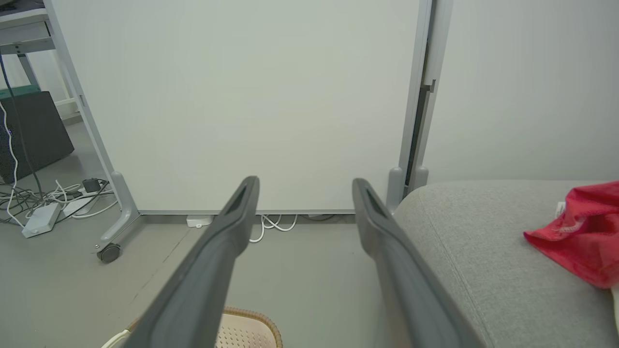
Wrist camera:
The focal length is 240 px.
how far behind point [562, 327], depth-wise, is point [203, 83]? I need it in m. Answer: The front-to-back separation from point [562, 327] back to point [203, 83] is 0.466 meters.
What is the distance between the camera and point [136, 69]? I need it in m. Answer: The distance between the lens and point [136, 69] is 0.651 meters.
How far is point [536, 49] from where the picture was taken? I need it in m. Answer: Point [536, 49] appears at a camera distance of 0.562 meters.
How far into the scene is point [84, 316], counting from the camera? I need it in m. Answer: The z-distance from the camera to point [84, 316] is 0.593 meters.
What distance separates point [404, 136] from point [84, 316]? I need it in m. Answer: The real-world distance between point [404, 136] and point [84, 316] is approximately 1.012 meters.
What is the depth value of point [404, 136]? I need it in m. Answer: The camera is separated from point [404, 136] by 0.696 meters.
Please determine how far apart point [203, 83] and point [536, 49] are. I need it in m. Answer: Taking depth into account, point [203, 83] and point [536, 49] are 0.879 meters apart.
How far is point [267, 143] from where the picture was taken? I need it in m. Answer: Along the camera's viewing axis, point [267, 143] is 0.731 meters out.
